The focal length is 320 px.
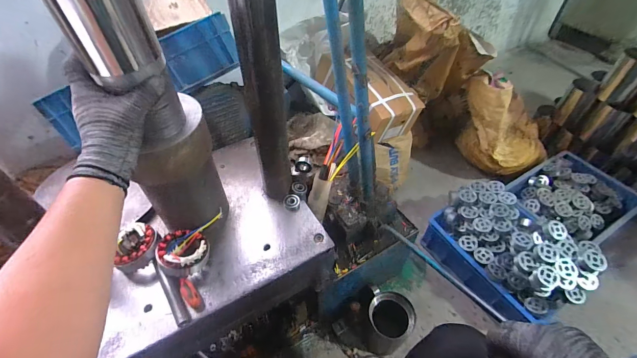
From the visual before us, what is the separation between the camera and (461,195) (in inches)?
41.40

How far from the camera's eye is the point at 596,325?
3.455 feet

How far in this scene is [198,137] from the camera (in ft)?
1.583

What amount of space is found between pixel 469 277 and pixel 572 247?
272mm

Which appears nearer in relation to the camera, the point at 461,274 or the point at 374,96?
the point at 461,274

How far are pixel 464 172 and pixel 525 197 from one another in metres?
0.323

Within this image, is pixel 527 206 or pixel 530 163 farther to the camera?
pixel 530 163

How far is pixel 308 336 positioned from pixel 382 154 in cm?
66.5

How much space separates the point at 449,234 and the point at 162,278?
0.831 meters

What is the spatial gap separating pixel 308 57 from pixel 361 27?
770mm

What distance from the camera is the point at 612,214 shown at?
3.633ft

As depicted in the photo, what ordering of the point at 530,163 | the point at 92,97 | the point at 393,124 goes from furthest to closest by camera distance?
the point at 530,163 > the point at 393,124 > the point at 92,97

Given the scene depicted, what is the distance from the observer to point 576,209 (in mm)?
1082

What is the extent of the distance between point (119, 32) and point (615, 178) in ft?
5.265

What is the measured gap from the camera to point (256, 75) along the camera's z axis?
0.489 metres

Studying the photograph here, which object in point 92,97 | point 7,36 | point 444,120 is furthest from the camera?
point 444,120

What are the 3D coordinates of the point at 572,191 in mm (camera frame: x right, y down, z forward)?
(898, 44, 1128)

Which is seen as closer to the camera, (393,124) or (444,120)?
(393,124)

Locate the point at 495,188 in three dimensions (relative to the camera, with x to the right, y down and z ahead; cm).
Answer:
(56.7, 3.2, 102.4)

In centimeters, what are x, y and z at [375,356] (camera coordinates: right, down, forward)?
(16.4, 50.7, 90.9)

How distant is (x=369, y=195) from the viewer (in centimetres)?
74.3

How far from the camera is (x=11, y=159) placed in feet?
3.095

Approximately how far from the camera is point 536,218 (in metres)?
1.053
